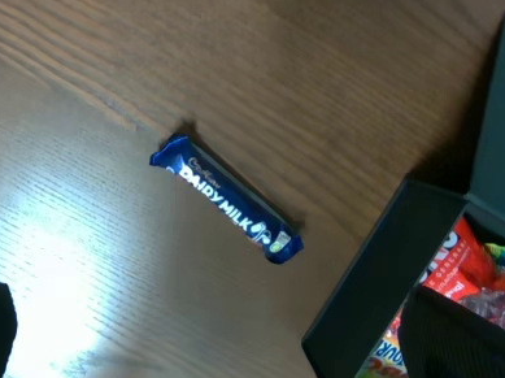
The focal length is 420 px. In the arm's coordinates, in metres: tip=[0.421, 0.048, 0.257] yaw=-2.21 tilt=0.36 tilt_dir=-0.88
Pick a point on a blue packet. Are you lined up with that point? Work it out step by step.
Blue packet: at (182, 157)
Where the gripper would land: (176, 167)
Offset right in the image ~ 0.005 m
Offset up in the image ~ 0.008 m
Image right, in the arm's axes = (cos(yaw), sin(yaw)) = (cos(-2.21), sin(-2.21)) = (-0.597, -0.803)
Image up, in the arm's axes = (-sin(yaw), cos(yaw)) = (0.803, -0.597)
Move = offset right * image right + offset up * image up = 0.005 * (-0.597, -0.803) + 0.008 * (0.803, -0.597) = (0.003, -0.009) m
Target = tip + move = (0.421, 0.048) + (0.003, -0.009) = (0.424, 0.039) m
Length of the move = sqrt(0.003**2 + (-0.009)**2) = 0.009 m
Lined up (within 0.02 m)? 0.009 < 0.02, so yes
